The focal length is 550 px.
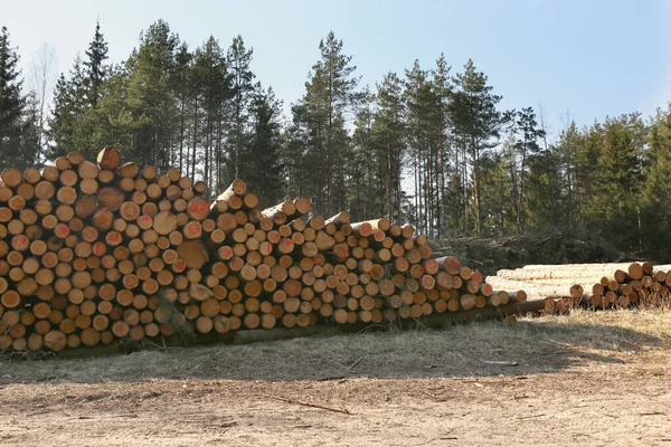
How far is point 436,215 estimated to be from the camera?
1853 inches

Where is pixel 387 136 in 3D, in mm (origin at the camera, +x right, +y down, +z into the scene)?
(3336, -5559, 35500)

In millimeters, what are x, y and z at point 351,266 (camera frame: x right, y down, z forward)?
(251, 666, 8562)

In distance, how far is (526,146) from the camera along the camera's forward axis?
39.4 meters

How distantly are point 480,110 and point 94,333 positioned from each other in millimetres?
32138

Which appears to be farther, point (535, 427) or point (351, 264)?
point (351, 264)

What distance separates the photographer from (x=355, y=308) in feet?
28.0

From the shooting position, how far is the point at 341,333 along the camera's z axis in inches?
334

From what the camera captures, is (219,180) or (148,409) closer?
(148,409)

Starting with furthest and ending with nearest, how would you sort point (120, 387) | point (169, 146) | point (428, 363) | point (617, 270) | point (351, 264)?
point (169, 146), point (617, 270), point (351, 264), point (428, 363), point (120, 387)

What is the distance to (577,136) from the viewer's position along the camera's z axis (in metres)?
44.3

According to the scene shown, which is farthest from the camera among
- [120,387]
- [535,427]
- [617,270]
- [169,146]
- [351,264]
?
[169,146]

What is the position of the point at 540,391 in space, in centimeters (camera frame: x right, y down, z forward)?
(198, 162, 534)

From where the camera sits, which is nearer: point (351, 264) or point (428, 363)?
point (428, 363)

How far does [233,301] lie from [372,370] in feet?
8.26

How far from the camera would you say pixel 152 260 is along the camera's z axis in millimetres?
7594

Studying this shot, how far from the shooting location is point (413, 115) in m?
36.4

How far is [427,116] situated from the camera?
35.8 metres

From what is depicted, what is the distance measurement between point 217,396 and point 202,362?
165 centimetres

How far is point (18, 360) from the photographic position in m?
7.12

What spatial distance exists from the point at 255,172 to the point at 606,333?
87.4 feet

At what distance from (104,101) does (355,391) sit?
28.6 meters

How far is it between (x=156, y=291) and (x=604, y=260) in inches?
817
